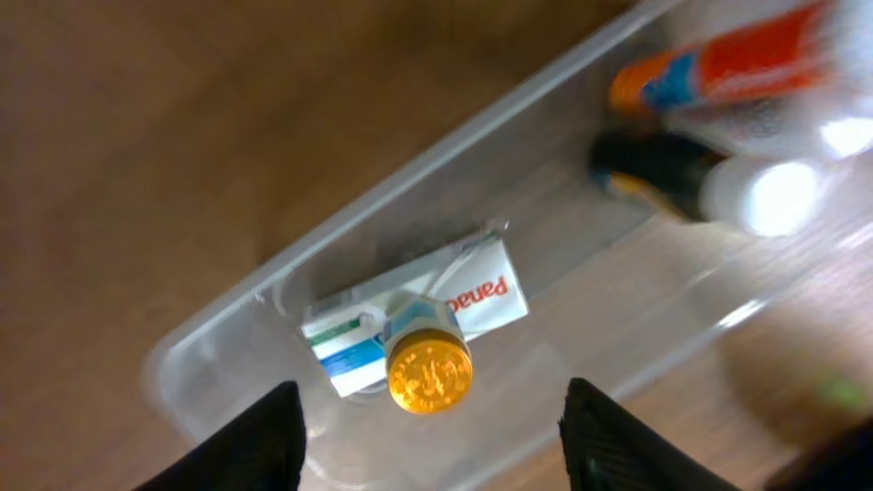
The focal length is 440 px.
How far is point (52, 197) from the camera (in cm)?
24.8
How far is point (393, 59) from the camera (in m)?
0.244
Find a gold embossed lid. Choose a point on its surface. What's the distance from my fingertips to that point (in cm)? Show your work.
Where the fingertips would meet: pixel (433, 403), depth ≈ 9.5 cm
Gold embossed lid: pixel (428, 360), depth ≈ 20.1 cm
Ahead = object depth - fingertip depth = 20.1 - 9.5 = 10.6 cm
Right of the fingertips ≈ -0.3 cm
Down from the fingertips ≈ 1.8 cm
Distance = √(ahead² + right² + down²) = √(10.6² + (-0.3)² + 1.8²) = 10.8 cm
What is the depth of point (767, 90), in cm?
16.1
